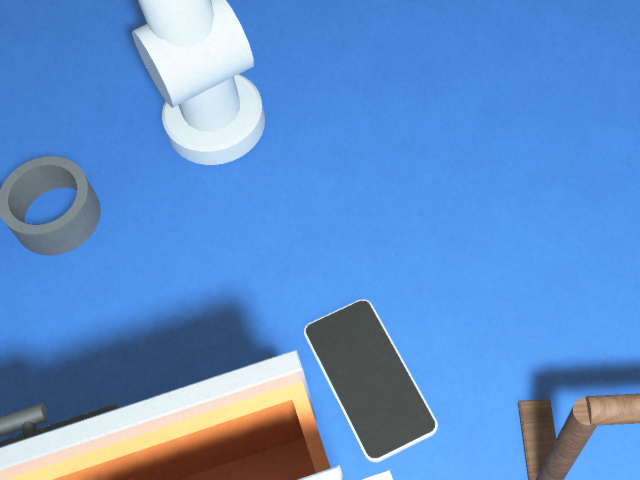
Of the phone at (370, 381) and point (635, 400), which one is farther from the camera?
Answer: The phone at (370, 381)
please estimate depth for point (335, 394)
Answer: About 34.9 in
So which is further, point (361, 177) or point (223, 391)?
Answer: Point (361, 177)
